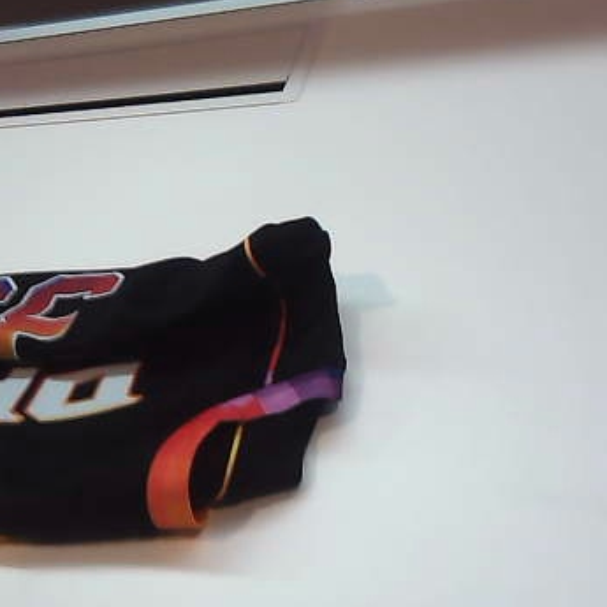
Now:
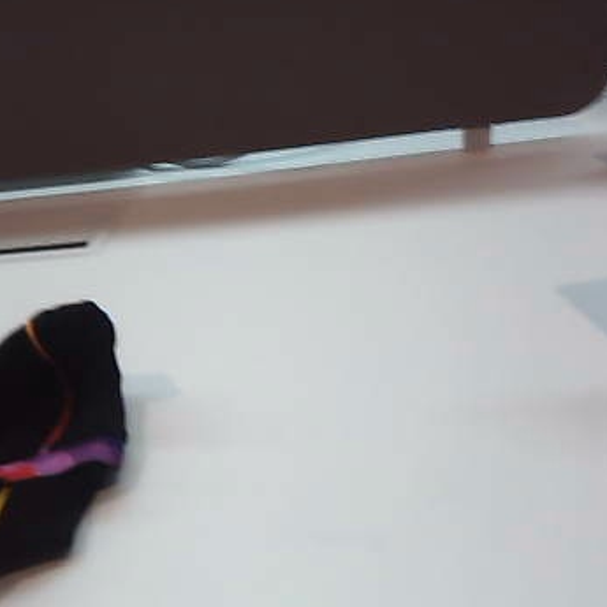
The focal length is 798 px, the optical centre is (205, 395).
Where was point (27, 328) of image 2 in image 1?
[244, 245]
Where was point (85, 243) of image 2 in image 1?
[282, 85]
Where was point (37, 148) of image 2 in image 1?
out of view
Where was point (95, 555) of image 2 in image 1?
[321, 488]
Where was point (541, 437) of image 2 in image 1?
out of view
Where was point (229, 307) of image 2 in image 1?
[447, 184]
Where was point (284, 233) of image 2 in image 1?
[511, 73]
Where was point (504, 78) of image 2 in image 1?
out of view
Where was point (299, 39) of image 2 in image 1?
out of view
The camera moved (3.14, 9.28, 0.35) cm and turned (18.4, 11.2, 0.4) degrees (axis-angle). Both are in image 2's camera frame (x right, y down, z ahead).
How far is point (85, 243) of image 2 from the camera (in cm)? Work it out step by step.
Same point in image 1: (282, 85)
Lens distortion: small
Corrected for the turn = (282, 85) rotated by (-18.4, -11.2, -0.4) degrees = (123, 356)
Parallax in y = 356 - 243 = 113 px
Pixels from centre = 356 - 395 = -39 px
Depth = (focal length × move down - pixels from centre × move ahead) / parallax = (798 × 9.28 - (-39) × 0.35) / 113 = (7405.44 - (-13.65)) / 113 = 7419.09 / 113 = 65.7 cm
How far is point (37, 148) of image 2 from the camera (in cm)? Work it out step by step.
Same point in image 1: out of view, so can't triangulate
Depth ≈ 73.5 cm
